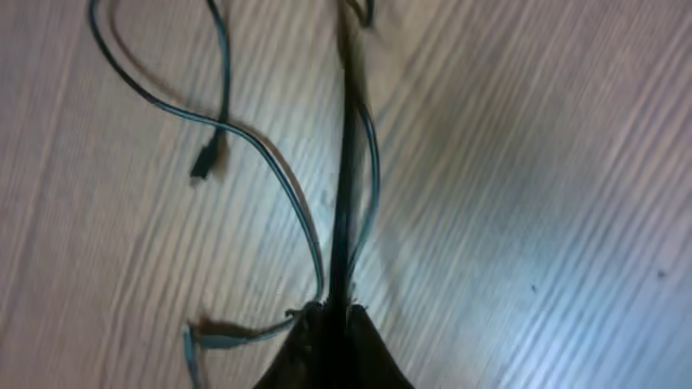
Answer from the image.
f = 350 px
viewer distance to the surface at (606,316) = 9 in
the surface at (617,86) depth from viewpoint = 9 in
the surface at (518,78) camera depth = 9 in
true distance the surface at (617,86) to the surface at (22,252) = 17 in
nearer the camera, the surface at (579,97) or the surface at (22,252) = The surface at (579,97)
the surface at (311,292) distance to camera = 10 in
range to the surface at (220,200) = 10 in
